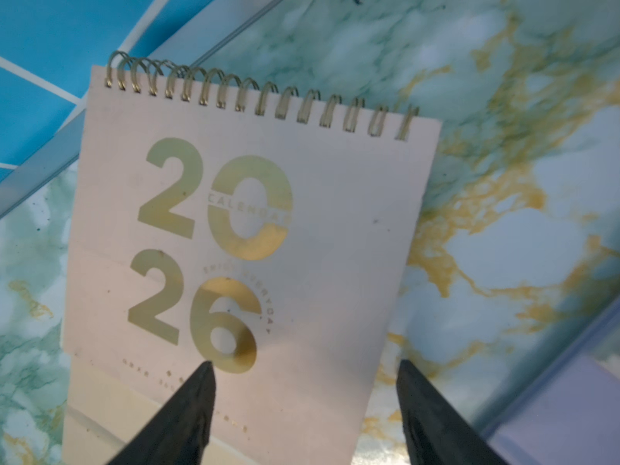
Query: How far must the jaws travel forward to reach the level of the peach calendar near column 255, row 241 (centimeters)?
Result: Approx. 2.5 cm.
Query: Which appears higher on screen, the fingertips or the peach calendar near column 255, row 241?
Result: The peach calendar near column 255, row 241.
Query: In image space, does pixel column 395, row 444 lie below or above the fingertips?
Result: Below.
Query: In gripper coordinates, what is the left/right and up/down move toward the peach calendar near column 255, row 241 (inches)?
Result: Left: 0.7 in, up: 1.5 in.
